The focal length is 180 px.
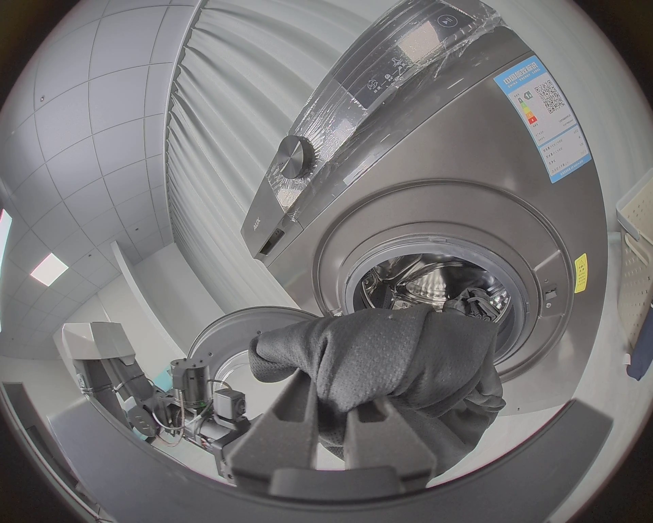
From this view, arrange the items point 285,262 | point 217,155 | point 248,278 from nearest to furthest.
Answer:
point 285,262 < point 217,155 < point 248,278

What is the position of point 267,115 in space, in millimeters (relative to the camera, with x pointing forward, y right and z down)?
(722, -309, -755)

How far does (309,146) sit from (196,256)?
3.223 metres

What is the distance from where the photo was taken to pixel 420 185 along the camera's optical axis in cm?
16.8

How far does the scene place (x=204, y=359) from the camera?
0.312m

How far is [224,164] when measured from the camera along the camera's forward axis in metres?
1.057

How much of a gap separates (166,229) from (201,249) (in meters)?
1.553

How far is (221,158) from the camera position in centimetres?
103.8

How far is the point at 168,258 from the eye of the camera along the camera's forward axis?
2.894 meters

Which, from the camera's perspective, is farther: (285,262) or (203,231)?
(203,231)

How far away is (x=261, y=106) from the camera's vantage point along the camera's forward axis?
0.707 m

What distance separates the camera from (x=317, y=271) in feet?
1.146

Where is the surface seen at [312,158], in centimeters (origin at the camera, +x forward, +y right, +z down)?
(20.4, -1.9, -13.1)

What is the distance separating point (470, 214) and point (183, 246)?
3.997 metres

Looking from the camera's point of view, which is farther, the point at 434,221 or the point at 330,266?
the point at 330,266

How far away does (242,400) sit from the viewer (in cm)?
17.4

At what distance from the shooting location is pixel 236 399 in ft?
0.538

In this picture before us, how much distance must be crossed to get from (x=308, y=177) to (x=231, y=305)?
2991mm

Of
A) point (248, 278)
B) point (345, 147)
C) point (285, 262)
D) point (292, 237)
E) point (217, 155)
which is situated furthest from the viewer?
point (248, 278)

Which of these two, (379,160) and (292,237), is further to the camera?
(292,237)

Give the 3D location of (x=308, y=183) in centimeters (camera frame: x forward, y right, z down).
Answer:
(22.5, -2.5, -10.6)

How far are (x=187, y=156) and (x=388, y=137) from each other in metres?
2.073

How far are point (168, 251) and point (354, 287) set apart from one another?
431.3 cm
